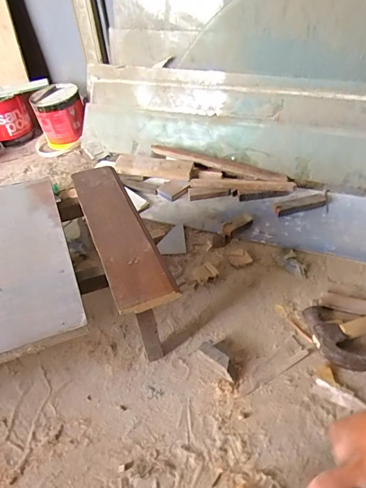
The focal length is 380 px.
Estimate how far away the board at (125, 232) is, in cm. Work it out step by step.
Edges: (97, 168), (151, 308)
Physical size ≈ 23.6 cm
Size in pixels = √((151 - 97)² + (308 - 168)²) = 150 px
Depth = focal length × physical size / size in pixels = 380 × 23.6 / 150 = 59.8 cm
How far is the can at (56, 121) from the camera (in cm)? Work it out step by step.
Edges: (48, 85), (74, 145)
Physical size ≈ 21.2 cm
Size in pixels = √((74 - 48)² + (145 - 85)²) = 65 px
Depth = focal length × physical size / size in pixels = 380 × 21.2 / 65 = 123.9 cm
